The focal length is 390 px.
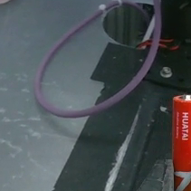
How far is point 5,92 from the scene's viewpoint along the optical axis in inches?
17.93

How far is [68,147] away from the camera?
404 millimetres

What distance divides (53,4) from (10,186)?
0.267 meters

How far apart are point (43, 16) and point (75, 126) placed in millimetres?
184

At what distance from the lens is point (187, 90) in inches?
17.50

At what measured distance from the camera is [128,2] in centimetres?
55.4

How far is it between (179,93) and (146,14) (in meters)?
0.144

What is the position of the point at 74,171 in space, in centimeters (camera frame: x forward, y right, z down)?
(38.6, -1.8, 7.2)

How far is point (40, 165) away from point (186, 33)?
9.04 inches

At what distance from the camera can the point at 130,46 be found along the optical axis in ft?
1.637

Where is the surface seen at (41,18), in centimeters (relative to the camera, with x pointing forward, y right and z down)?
(53.7, -6.6, -9.9)

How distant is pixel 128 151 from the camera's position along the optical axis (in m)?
0.398

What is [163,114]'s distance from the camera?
0.429m

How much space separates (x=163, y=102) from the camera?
1.439 feet

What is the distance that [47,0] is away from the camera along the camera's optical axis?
0.563 m

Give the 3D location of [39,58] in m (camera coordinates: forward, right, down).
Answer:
(0.488, -0.062, -0.043)

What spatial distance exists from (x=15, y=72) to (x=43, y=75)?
30 mm
